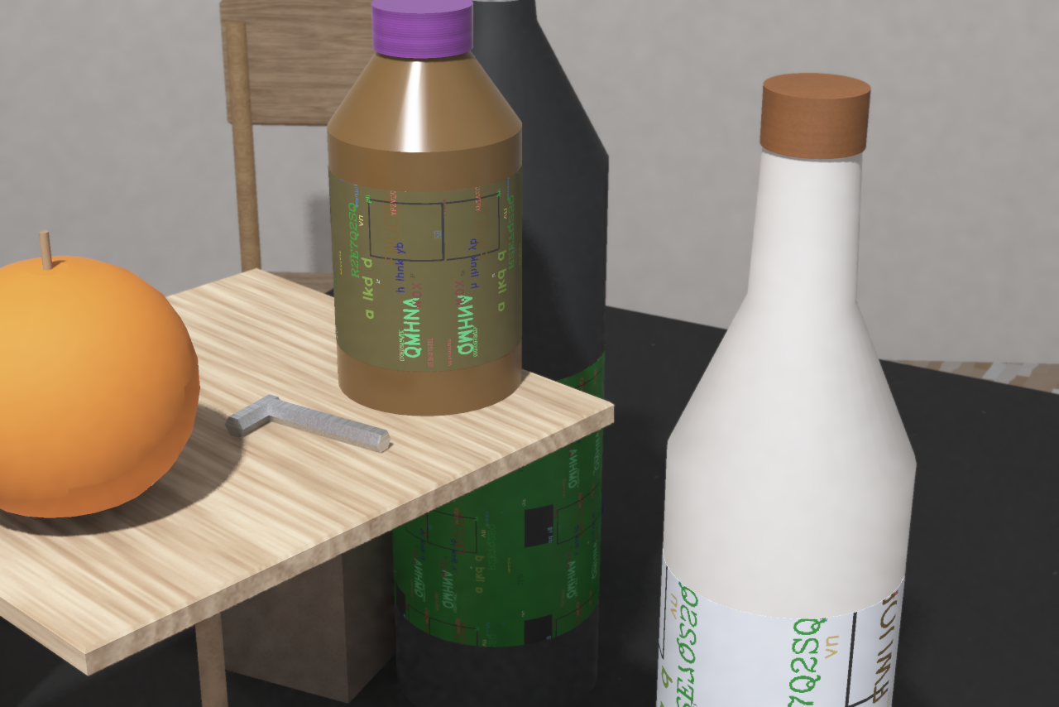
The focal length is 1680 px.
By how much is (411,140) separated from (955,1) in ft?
8.871

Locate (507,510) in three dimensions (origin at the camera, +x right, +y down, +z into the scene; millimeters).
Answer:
(-9, 61, 659)

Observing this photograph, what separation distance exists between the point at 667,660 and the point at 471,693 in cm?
17.7

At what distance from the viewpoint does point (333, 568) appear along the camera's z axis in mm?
690

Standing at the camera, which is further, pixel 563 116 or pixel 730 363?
pixel 563 116

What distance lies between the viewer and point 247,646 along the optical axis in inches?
28.56

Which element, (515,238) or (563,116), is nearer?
(515,238)

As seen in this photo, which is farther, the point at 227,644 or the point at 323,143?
the point at 323,143

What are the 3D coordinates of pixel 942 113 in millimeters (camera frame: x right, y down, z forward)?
(757, -441, 3087)

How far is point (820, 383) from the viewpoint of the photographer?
0.484m

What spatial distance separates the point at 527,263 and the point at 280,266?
2701mm

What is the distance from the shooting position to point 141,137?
10.454ft

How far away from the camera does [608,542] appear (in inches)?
33.16

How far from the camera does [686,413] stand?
0.515 meters

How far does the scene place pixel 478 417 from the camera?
517mm

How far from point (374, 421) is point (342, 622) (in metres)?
0.208

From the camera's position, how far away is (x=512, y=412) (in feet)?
1.706
